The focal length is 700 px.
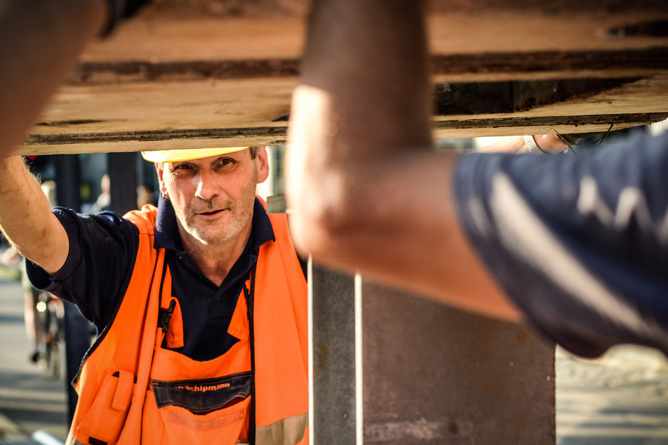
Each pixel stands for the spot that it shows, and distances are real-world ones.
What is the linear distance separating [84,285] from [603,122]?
68.5 inches

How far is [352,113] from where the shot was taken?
0.70 metres

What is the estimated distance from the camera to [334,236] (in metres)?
0.71

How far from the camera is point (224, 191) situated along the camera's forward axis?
8.95ft

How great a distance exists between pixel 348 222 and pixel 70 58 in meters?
0.32

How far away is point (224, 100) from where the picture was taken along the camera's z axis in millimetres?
1200

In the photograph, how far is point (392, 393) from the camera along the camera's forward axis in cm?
165

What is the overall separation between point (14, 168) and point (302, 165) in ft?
5.28

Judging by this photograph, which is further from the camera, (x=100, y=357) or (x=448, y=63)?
(x=100, y=357)

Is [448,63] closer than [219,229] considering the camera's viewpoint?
Yes

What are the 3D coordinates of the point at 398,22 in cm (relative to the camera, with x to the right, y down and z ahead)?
(7, -20, 72)

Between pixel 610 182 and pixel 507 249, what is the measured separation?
11 centimetres

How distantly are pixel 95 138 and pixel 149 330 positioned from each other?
3.26 feet

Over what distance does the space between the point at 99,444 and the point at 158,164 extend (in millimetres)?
1142

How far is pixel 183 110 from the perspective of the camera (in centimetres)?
127

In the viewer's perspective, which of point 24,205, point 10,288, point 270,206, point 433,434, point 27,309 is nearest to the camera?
point 433,434

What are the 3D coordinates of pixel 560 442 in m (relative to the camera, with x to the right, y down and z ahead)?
(1.85, 1.80, 5.67)

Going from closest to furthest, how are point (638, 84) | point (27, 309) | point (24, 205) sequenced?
point (638, 84) → point (24, 205) → point (27, 309)

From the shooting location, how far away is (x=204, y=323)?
2488 millimetres

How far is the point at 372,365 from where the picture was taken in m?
1.64

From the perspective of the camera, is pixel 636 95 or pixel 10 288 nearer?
pixel 636 95

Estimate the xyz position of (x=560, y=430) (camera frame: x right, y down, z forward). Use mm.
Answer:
(1928, 1777, 5917)

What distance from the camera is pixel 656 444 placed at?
218 inches
